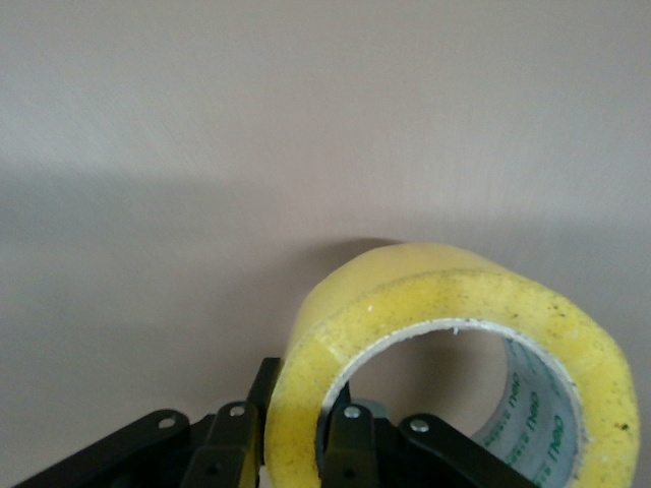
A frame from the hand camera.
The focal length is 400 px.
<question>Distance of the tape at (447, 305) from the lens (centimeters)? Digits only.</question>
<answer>10.7</answer>
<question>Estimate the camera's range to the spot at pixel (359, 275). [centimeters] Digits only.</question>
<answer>13.1</answer>
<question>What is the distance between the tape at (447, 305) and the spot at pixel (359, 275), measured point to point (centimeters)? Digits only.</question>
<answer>3.3</answer>
